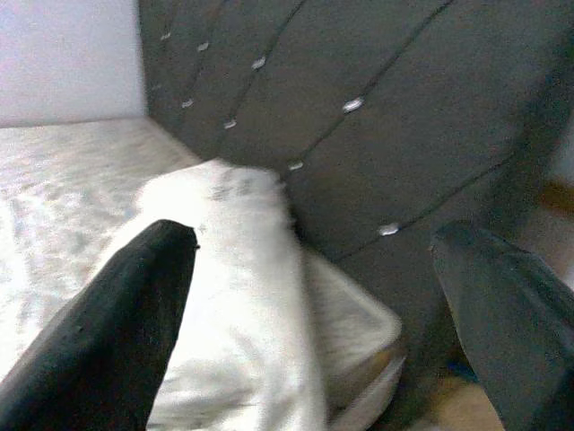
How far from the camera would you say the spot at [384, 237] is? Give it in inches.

24.9 inches

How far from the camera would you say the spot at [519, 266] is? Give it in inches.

2.9 inches

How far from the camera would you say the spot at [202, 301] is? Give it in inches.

17.1 inches

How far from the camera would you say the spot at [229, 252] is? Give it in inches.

19.8 inches

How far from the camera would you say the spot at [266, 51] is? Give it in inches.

29.8 inches

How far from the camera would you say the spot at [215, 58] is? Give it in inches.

36.3 inches

